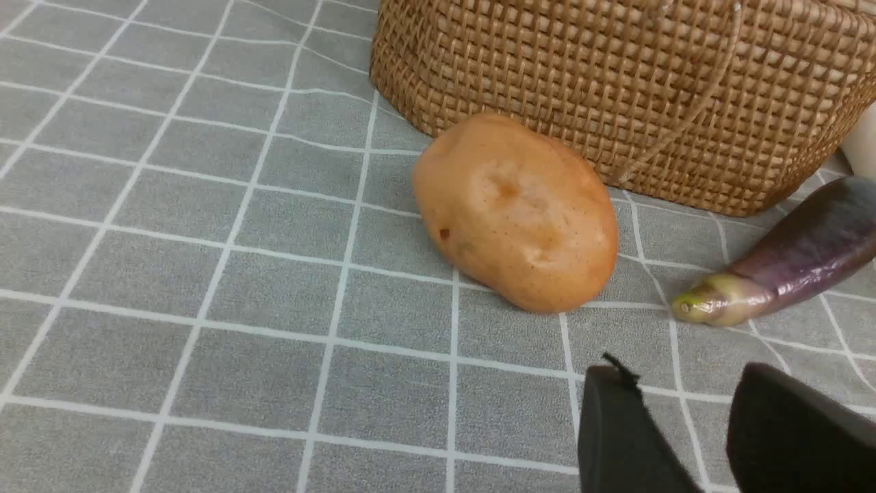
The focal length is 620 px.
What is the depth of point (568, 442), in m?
0.23
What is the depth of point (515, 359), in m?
0.26
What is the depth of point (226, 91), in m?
0.34
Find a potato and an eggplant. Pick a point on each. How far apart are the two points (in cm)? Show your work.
Potato: at (517, 211), depth ≈ 23.6 cm
Eggplant: at (788, 263), depth ≈ 29.3 cm
Gap across the image ≈ 13.6 cm
Depth gap = 29.3 − 23.6 = 5.7 cm
Total distance = √(gap across the image² + depth gap²) = √(13.6² + 5.7²) = 14.7 cm
